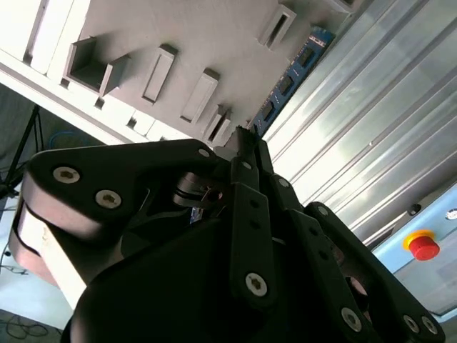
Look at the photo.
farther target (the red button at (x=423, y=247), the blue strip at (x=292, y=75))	red button
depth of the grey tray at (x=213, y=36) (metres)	0.26
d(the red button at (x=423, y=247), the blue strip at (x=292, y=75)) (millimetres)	291
